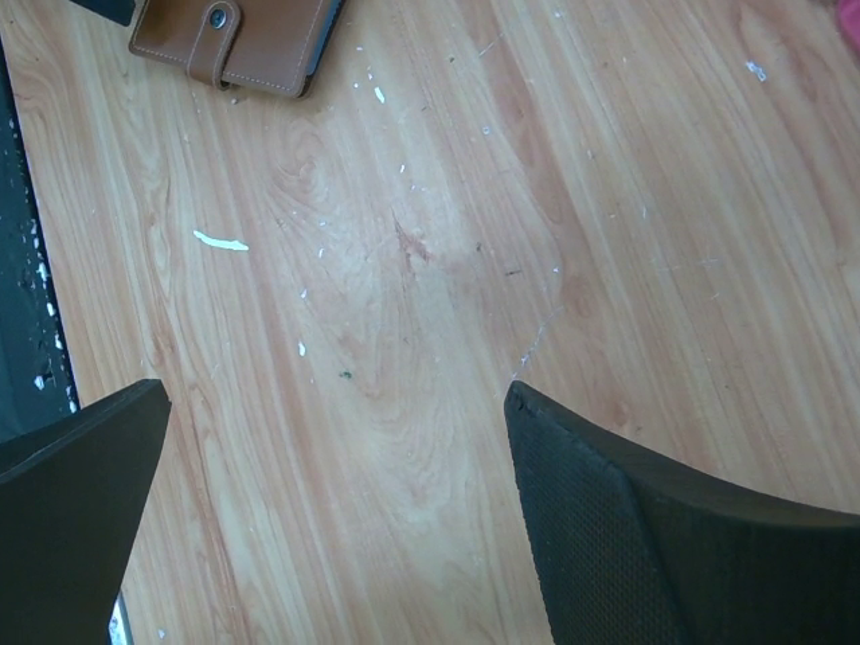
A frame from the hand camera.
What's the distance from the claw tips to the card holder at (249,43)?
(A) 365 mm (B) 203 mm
(B)
